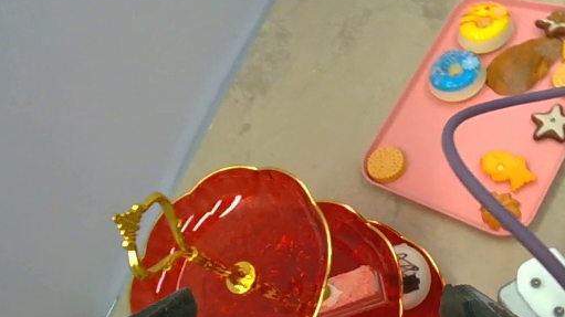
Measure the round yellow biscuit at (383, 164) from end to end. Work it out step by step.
Actual size ~ 5.0 cm
Opposite edges: (366, 164), (406, 164)
Size in the image = 406 - 366 = 40 px
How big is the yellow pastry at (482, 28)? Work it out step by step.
Actual size ~ 6.6 cm
Opposite edges: (459, 28), (513, 28)
Size in the image = 513 - 459 = 54 px
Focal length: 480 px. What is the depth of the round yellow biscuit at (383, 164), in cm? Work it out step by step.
Distance = focal length * actual size / size in the image = 480 * 5.0 / 40 = 60.0 cm
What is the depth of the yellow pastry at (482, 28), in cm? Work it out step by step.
Distance = focal length * actual size / size in the image = 480 * 6.6 / 54 = 58.7 cm
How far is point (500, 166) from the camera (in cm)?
52.9
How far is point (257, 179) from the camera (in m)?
0.34
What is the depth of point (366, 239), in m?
0.41
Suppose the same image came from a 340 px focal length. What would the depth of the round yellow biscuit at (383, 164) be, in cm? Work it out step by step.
Distance = focal length * actual size / size in the image = 340 * 5.0 / 40 = 42.5 cm
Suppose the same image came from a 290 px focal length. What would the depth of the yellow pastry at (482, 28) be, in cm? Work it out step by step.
Distance = focal length * actual size / size in the image = 290 * 6.6 / 54 = 35.4 cm
